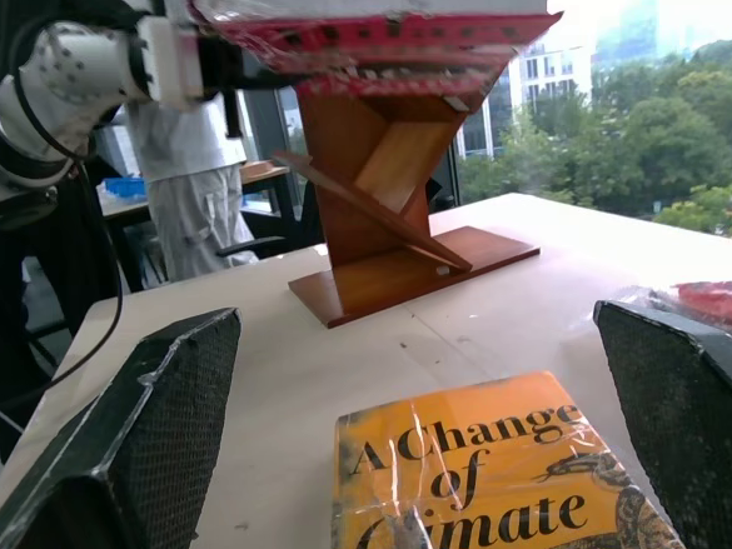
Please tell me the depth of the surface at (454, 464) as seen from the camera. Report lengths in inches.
Approximately 10.8 in
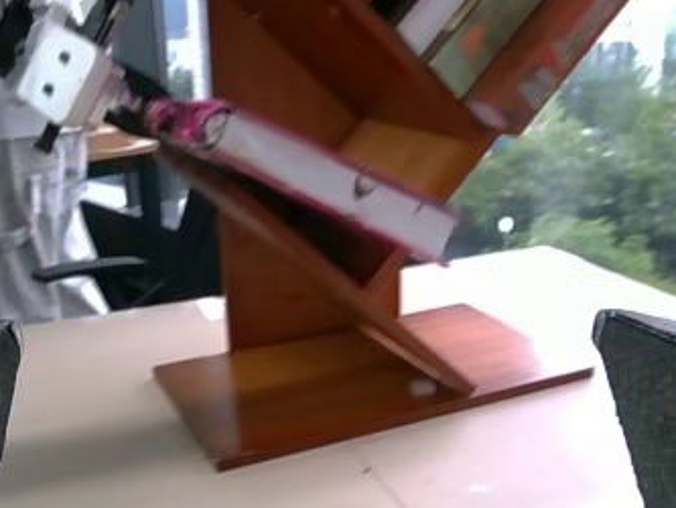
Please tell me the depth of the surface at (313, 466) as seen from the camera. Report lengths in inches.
Approximately 19.2 in
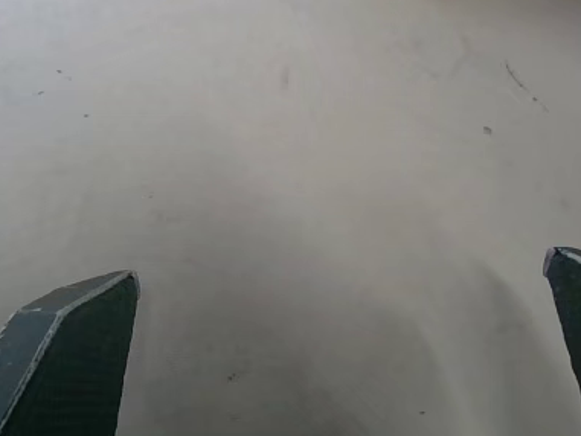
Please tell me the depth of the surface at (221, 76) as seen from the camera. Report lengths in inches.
Approximately 5.6 in
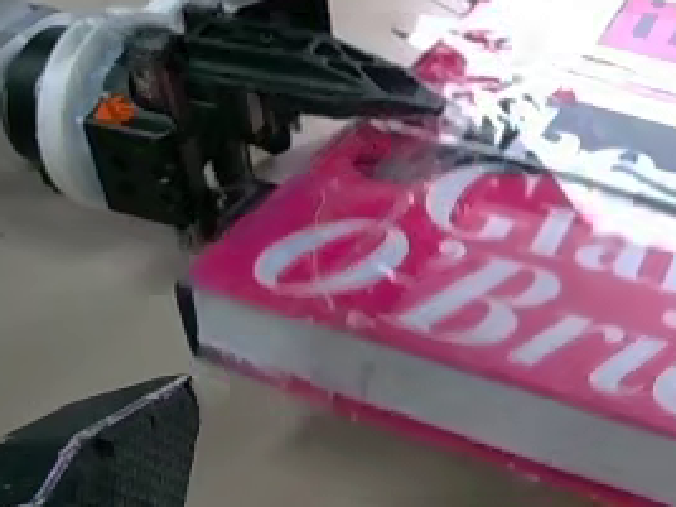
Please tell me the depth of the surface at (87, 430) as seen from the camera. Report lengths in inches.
Approximately 3.3 in
